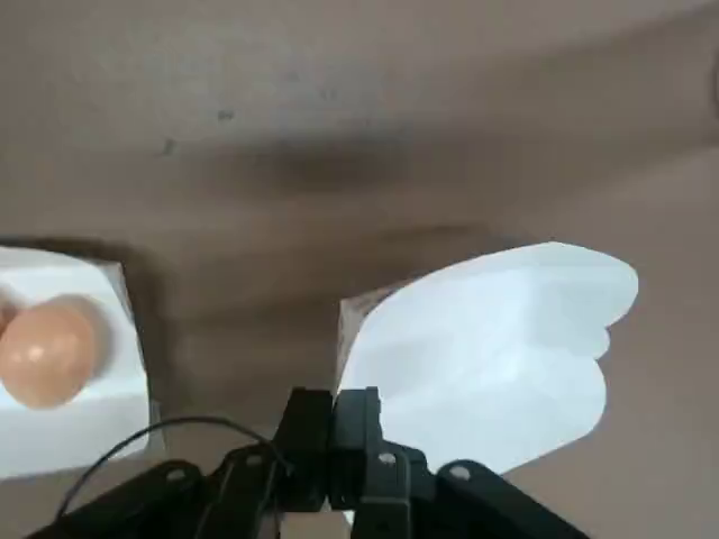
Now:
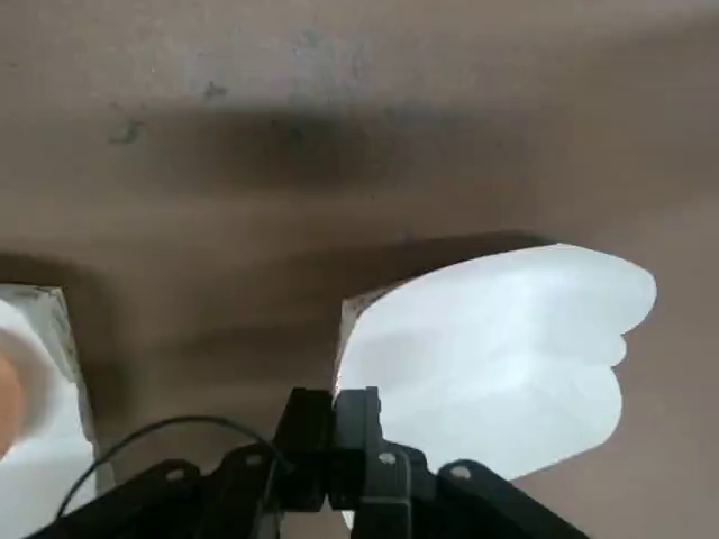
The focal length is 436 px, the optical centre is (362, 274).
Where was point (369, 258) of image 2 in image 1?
[348, 235]
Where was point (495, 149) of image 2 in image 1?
[440, 145]
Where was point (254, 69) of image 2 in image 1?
[253, 98]
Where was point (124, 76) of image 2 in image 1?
[162, 110]
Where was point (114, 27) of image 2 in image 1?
[155, 77]
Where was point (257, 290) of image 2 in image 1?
[264, 262]
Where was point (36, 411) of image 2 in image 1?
[107, 358]
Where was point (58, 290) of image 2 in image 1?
[119, 264]
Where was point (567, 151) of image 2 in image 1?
[499, 143]
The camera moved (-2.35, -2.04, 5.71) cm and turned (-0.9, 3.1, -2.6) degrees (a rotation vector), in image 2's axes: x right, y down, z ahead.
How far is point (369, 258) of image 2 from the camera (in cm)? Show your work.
Match in image 1: (348, 235)
Lens distortion: small
Without the rotation = (348, 235) rotated by (0.9, -3.1, 2.6) degrees = (326, 227)
Parallax in x = 326 − 369 = -43 px
Pixels from centre = 326 − 362 = -36 px
Depth = (focal length × move right − pixels from centre × move ahead) ÷ parallax = (436 × (-2.35) − (-36) × 5.71) ÷ (-43) = (-1024.6 − (-205.56)) ÷ (-43) = -819.04 ÷ (-43) = 19.0 cm
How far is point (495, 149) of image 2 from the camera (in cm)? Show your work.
Match in image 1: (440, 145)
Lens distortion: small
Without the rotation = (440, 145) rotated by (0.9, -3.1, 2.6) degrees = (422, 142)
Parallax in x = 422 − 495 = -73 px
Pixels from centre = 422 − 362 = 60 px
Depth = (focal length × move right − pixels from centre × move ahead) ÷ parallax = (436 × (-2.35) − 60 × 5.71) ÷ (-73) = (-1024.6 − 342.6) ÷ (-73) = -1367.2 ÷ (-73) = 18.7 cm
